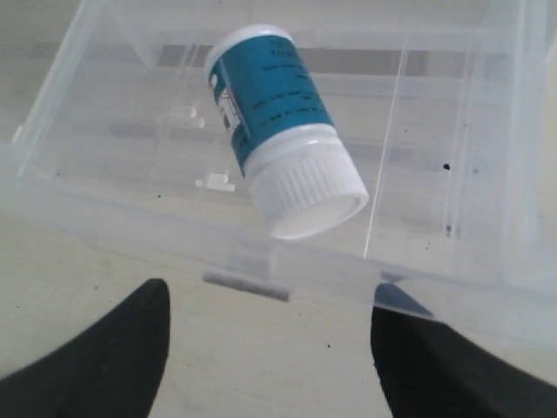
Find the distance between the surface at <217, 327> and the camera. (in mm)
319

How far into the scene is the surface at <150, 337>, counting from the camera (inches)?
3.8

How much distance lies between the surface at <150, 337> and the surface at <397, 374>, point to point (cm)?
5.7

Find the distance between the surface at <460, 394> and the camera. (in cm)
6.9

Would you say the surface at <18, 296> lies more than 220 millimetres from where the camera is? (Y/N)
Y

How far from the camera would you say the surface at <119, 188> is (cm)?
34.3

